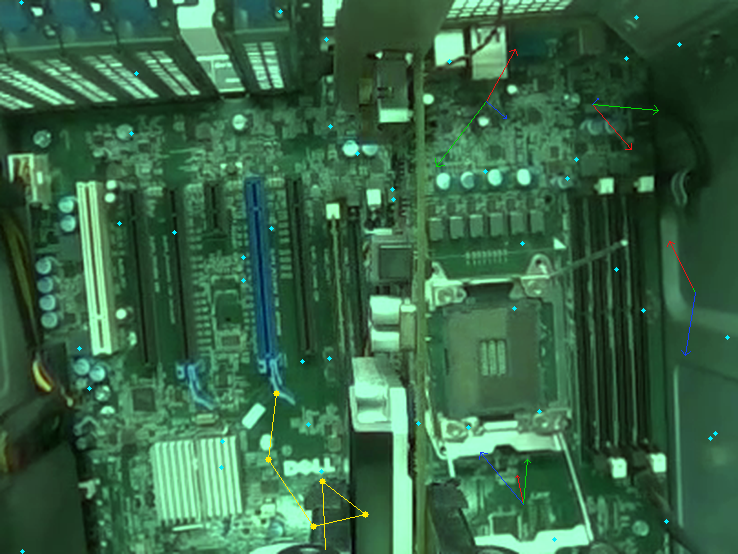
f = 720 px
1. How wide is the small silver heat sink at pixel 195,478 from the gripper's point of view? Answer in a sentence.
The small silver heat sink at pixel 195,478 is roughly 0.044 m across.
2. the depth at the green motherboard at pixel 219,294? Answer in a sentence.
Seen from the camera, the green motherboard at pixel 219,294 lies at a depth of 0.366 m.
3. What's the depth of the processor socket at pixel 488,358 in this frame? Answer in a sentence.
The distance between the lens and the processor socket at pixel 488,358 is 0.370 m.
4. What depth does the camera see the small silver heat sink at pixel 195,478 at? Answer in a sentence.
The estimated depth of the small silver heat sink at pixel 195,478 from the camera is 0.367 m.
